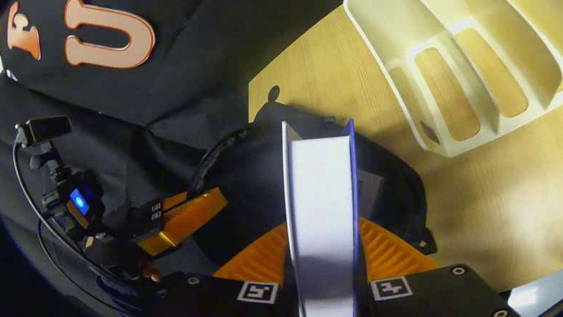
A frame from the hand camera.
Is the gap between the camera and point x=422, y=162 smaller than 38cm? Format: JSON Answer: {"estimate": true}
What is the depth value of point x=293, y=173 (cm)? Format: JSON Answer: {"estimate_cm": 11.9}
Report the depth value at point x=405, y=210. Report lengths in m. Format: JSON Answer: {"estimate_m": 0.281}
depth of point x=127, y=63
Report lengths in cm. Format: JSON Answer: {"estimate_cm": 53.3}
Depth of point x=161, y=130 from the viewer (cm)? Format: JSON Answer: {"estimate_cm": 94.2}
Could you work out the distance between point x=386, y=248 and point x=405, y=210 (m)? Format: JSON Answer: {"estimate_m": 0.217}
